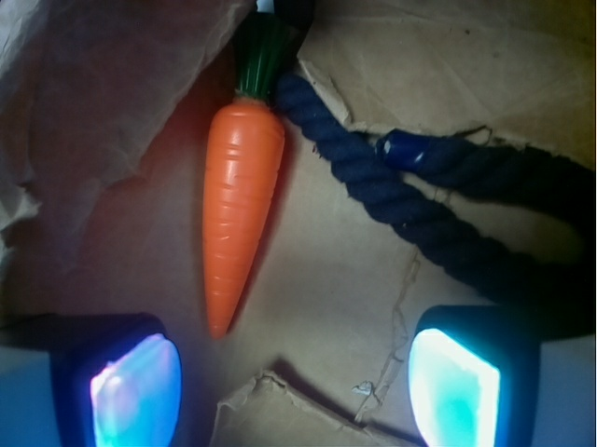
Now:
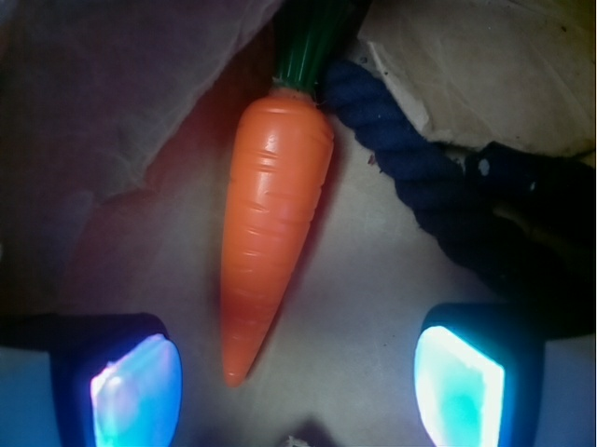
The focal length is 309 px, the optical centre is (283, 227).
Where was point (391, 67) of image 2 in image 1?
[318, 78]
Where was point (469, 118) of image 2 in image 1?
[383, 113]
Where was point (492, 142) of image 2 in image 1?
[395, 129]
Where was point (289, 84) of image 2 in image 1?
[248, 94]
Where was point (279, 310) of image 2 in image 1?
[250, 274]
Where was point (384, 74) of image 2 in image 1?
[313, 83]
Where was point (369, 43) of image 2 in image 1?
[301, 61]
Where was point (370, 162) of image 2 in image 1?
[314, 151]
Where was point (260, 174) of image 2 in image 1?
[229, 163]
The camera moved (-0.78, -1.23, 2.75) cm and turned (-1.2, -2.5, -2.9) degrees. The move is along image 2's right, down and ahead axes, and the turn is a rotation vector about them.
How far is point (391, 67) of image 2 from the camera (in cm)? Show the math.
Match in image 1: (318, 78)
Lens distortion: small
With the camera's turn undone = (318, 78) rotated by (1.2, 2.5, 2.9) degrees = (340, 71)
Shift in x = 340 - 391 = -51 px
Pixels from centre = 340 - 283 = 57 px
Depth = (focal length · move right - pixels from centre · move ahead) / shift = (309 · (-0.78) - 57 · 2.75) / (-51) = (-241.02 - 156.75) / (-51) = -397.77 / (-51) = 7.8 cm
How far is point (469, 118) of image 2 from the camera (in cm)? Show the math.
Match in image 1: (383, 113)
Lens distortion: too large to triangulate
Depth by eye ≈ 8.4 cm
